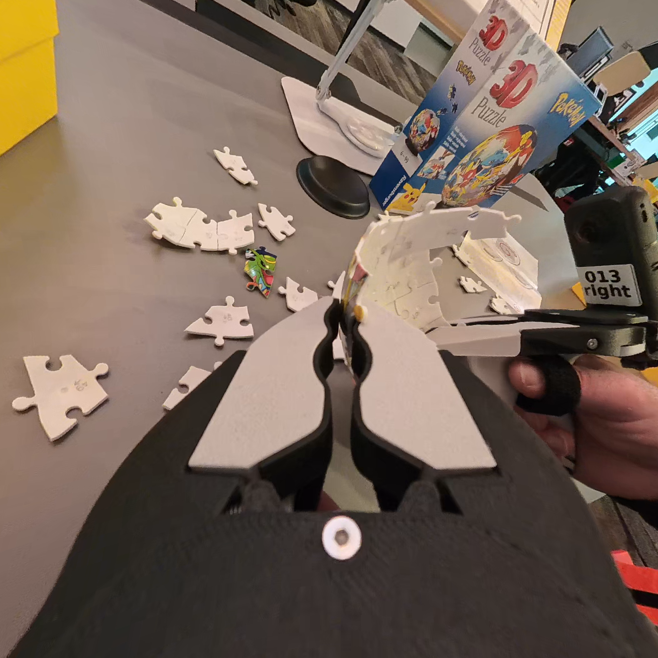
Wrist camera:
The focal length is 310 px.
measured distance the spot at pixel column 322, row 11 to the spot at pixel column 646, row 317 (m) = 4.506
distance camera to the spot at pixel column 423, row 228 (m) = 0.160
estimated depth of the spot at pixel column 322, row 11 (m) = 3.202
depth reading for the spot at pixel column 524, row 544 (m) = 0.050
